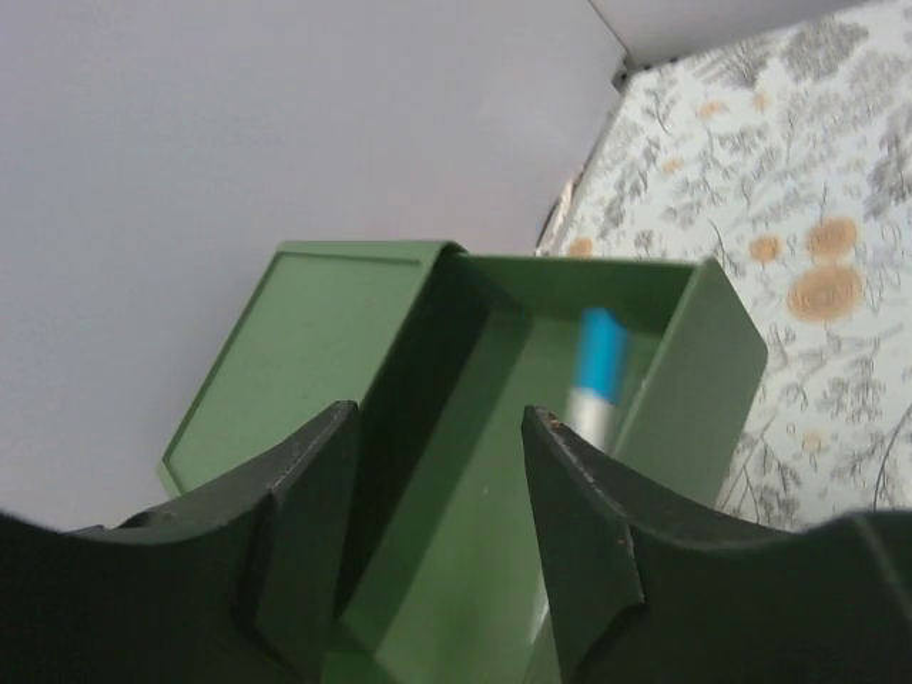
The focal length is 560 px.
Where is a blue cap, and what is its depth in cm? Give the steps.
Position in the image: (603, 338)
Edge pixels: (579, 353), (622, 358)
Apparent span = √((622 − 579)² + (358 − 353)²) = 43 px
Actual span ≈ 1.8 cm
Distance = focal length × actual span / apparent span = 560 × 1.8 / 43 = 23.4 cm
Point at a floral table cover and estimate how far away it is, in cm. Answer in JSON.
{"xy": [758, 156], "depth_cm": 41.8}
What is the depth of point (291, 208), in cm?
41.4
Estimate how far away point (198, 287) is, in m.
0.381
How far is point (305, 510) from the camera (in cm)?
9.3
